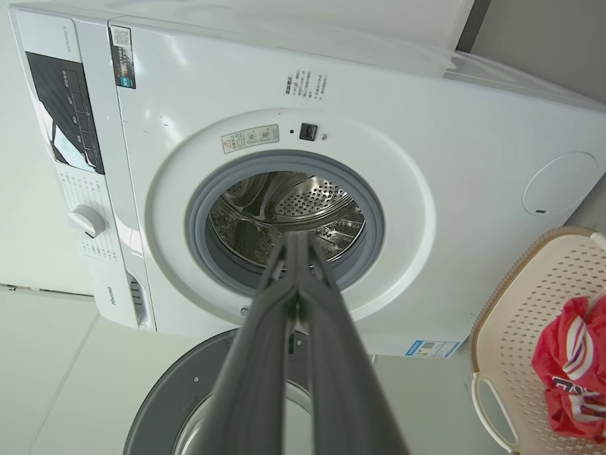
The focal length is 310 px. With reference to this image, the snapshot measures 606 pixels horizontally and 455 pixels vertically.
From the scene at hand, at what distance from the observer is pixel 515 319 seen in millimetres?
524

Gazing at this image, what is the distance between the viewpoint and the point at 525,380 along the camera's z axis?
1.684 ft

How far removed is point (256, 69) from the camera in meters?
0.365

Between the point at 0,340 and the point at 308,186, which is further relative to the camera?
the point at 0,340

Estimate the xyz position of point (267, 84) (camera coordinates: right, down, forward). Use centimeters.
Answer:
(-4.3, -17.4, 37.6)

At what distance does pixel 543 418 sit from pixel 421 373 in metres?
0.523

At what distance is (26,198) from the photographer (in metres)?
1.112

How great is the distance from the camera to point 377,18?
33.17 inches

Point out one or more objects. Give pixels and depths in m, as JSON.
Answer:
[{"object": "door", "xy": [176, 392], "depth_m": 0.575}]

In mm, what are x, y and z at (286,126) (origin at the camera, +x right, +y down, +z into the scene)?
(-24, -141, 430)

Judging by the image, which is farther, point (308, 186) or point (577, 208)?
point (308, 186)

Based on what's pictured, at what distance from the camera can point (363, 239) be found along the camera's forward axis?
600 millimetres

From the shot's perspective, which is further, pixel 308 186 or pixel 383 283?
pixel 308 186

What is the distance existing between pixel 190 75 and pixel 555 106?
46.9cm

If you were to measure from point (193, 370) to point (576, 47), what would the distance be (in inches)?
37.28

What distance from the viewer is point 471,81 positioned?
39.2 cm

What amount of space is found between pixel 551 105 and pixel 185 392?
2.435 feet

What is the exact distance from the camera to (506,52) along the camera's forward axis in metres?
0.743
